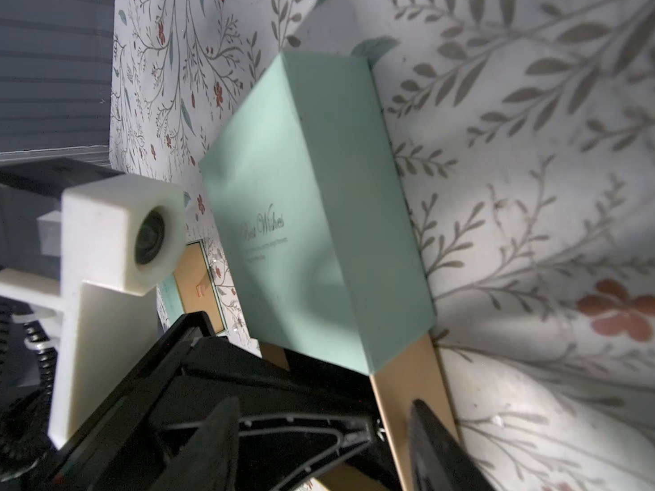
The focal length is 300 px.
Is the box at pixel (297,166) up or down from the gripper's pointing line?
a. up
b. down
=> a
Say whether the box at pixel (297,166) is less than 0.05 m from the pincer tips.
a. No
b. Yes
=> a
